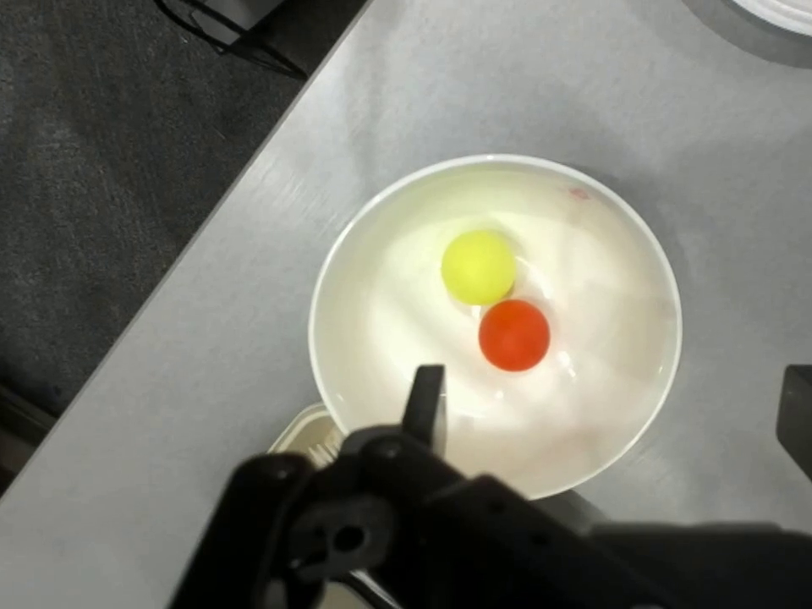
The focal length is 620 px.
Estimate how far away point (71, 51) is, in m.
1.03
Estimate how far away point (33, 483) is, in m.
0.41
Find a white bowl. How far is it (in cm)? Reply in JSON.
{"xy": [614, 320], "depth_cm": 33.3}
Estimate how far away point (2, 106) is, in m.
1.05
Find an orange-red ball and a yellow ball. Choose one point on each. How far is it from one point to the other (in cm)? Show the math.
Orange-red ball: at (514, 334), depth ≈ 32.8 cm
Yellow ball: at (479, 268), depth ≈ 31.6 cm
Difference across the image ≈ 3.9 cm
Depth difference = 32.8 - 31.6 = 1.2 cm
Total distance = √(difference across the image² + depth difference²) = √(3.9² + 1.2²) = 4.1 cm
